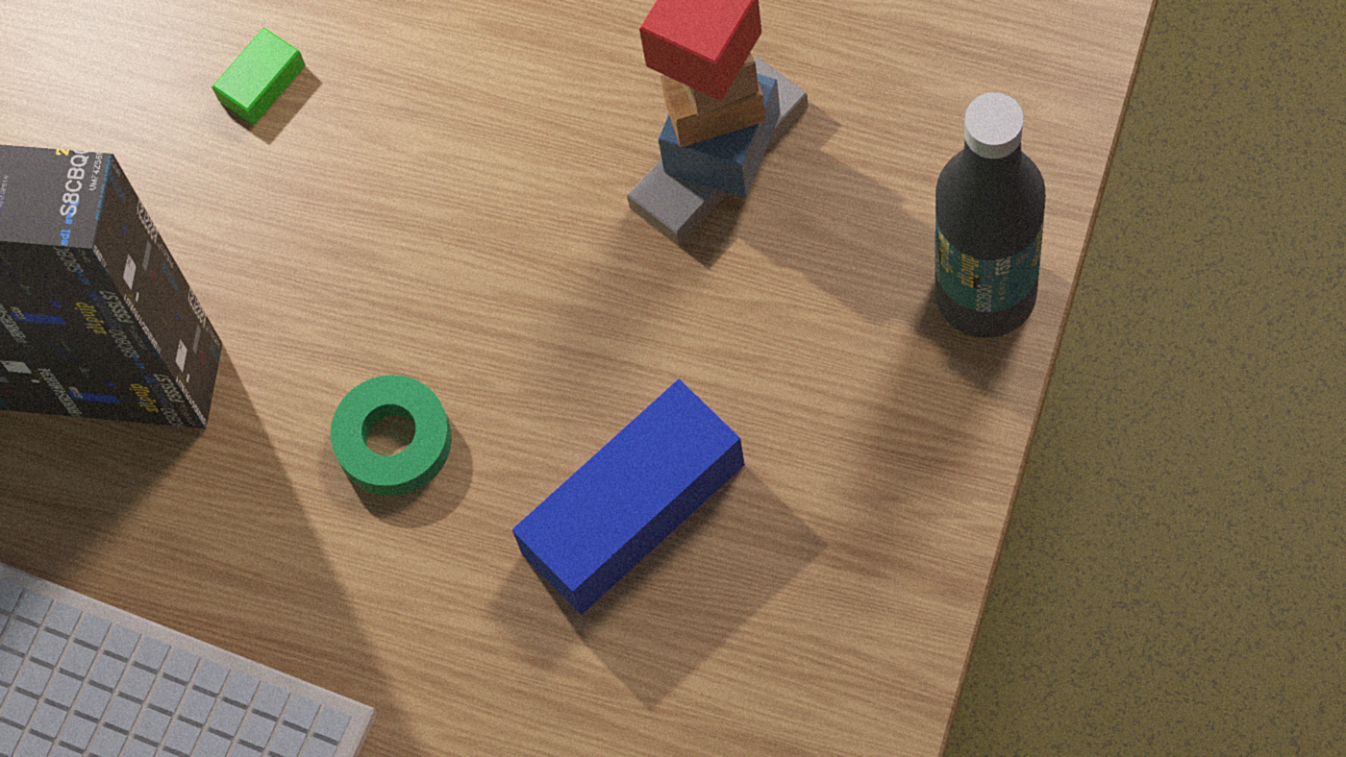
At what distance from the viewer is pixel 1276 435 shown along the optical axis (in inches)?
102.09

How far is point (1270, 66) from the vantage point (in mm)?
2717

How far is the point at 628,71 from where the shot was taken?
187.7 cm

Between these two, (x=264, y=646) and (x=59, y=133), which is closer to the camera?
(x=264, y=646)

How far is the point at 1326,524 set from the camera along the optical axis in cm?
256.2

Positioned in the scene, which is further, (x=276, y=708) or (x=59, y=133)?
(x=59, y=133)

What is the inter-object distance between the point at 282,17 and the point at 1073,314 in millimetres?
958

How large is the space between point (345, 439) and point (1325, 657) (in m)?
1.052

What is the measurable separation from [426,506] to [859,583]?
0.256 metres

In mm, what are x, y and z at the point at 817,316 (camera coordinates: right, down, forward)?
(85, -36, 1809)

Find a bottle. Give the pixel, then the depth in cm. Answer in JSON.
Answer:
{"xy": [989, 224], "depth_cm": 165.6}

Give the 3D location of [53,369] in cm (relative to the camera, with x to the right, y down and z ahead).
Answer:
(-35.2, -0.5, 174.6)

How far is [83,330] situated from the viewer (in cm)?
168.0

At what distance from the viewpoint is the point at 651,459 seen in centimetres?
173.6

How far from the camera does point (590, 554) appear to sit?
5.637 ft

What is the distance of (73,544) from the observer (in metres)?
1.794

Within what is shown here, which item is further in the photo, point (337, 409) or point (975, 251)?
point (337, 409)

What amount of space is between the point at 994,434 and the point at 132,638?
0.507 meters

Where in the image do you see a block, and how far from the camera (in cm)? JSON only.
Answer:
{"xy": [630, 496], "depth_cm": 172.9}
